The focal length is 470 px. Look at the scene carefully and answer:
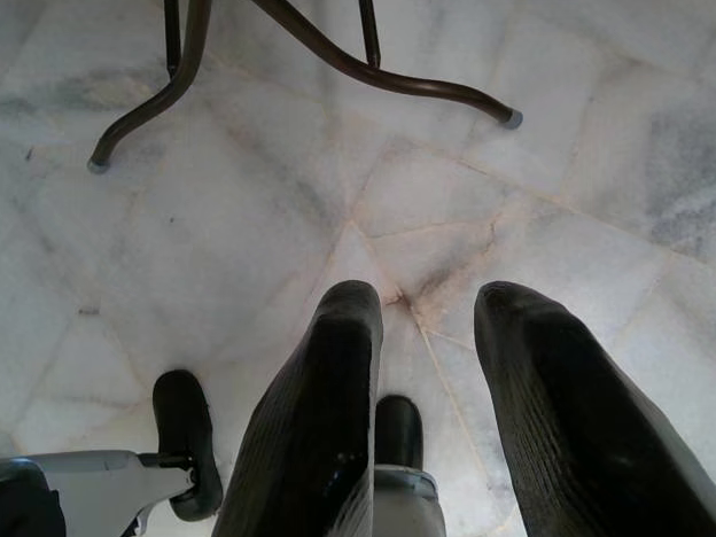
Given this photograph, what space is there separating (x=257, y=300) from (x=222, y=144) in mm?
249

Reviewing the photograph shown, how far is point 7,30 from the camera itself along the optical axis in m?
0.819

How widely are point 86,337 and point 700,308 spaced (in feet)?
2.845

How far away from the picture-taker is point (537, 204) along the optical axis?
660 millimetres

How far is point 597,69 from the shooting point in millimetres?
690

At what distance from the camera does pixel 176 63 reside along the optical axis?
1.908ft

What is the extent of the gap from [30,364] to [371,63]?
0.650m

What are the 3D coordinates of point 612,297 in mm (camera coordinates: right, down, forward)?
(349, 40, 630)

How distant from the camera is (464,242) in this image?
65.8 centimetres

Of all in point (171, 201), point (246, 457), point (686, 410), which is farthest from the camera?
point (171, 201)

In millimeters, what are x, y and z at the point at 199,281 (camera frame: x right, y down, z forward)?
(-233, 19, 680)

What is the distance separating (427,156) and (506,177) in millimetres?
119

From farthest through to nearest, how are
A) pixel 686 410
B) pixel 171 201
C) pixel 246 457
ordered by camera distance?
pixel 171 201 → pixel 686 410 → pixel 246 457

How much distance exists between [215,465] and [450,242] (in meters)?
0.453

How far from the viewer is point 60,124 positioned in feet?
2.448

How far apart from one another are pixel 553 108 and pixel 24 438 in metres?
0.915

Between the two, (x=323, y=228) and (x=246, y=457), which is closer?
(x=246, y=457)

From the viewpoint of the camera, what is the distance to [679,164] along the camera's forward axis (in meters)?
0.655

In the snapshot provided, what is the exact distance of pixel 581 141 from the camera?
67.1 cm

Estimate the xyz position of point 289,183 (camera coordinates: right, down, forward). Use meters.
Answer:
(-0.101, -0.128, 0.690)

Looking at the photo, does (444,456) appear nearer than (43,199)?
Yes

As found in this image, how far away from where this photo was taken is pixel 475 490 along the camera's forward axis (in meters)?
0.600
